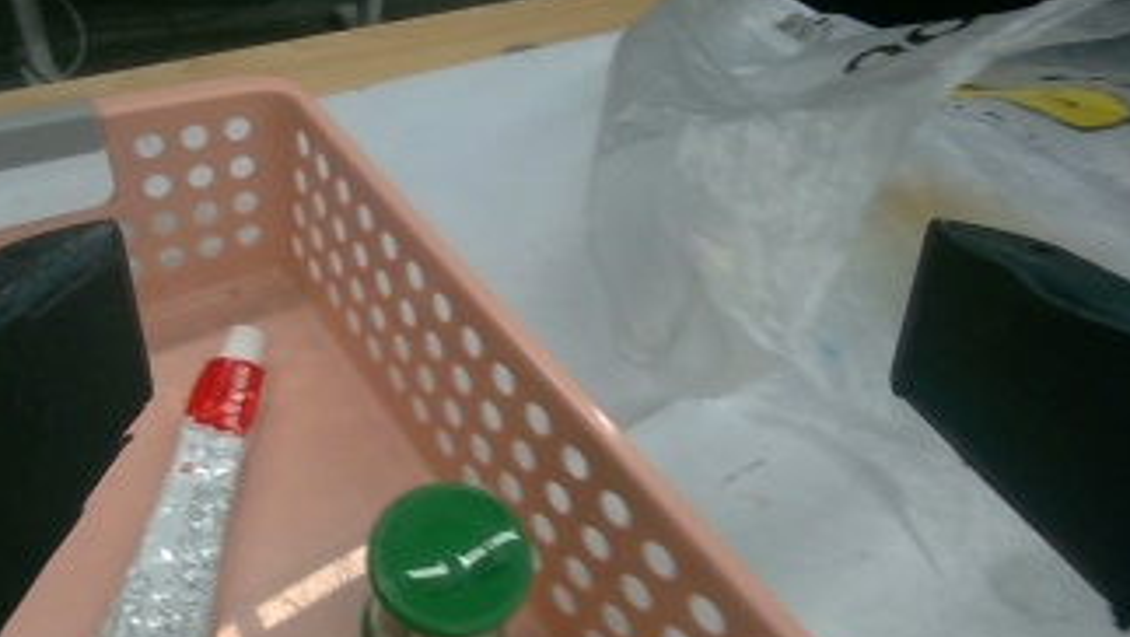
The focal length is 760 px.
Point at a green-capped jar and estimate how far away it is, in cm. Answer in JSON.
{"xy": [442, 600], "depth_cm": 17.2}
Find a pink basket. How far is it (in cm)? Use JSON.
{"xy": [477, 348], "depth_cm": 21.0}
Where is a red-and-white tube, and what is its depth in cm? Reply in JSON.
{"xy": [176, 551], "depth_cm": 20.9}
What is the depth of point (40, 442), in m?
0.066
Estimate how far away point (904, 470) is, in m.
0.289
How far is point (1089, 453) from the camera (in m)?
0.064
